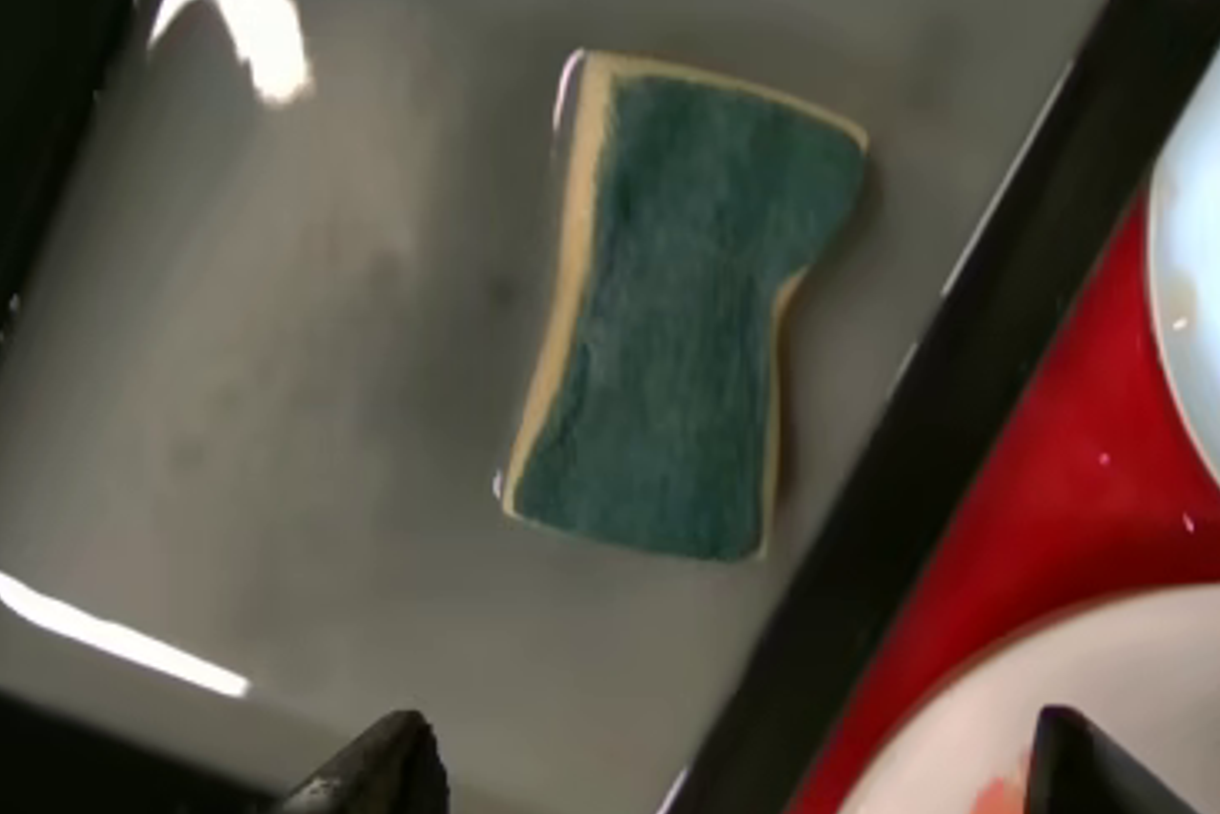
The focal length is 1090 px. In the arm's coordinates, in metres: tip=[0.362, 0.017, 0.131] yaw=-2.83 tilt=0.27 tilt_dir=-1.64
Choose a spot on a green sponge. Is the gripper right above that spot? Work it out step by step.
Green sponge: at (711, 168)
Spot straight below the gripper: (673, 444)
Error right in the picture ≈ 0.007 m
Error up in the picture ≈ 0.050 m
Picture right, in the arm's axes = (cos(yaw), sin(yaw)) = (cos(-2.83), sin(-2.83)) = (-0.952, -0.307)
Picture up, in the arm's axes = (-sin(yaw), cos(yaw)) = (0.307, -0.952)
Move = error right · picture right + error up · picture up = 0.007 · (-0.952, -0.307) + 0.050 · (0.307, -0.952) = (0.009, -0.050) m
New position = tip + move = (0.362, 0.017) + (0.009, -0.050) = (0.371, -0.033) m
Distance to move = √(0.009² + (-0.050)²) = 0.051 m
Lined up (within 0.02 m)? 0.051 ≥ 0.02, so no
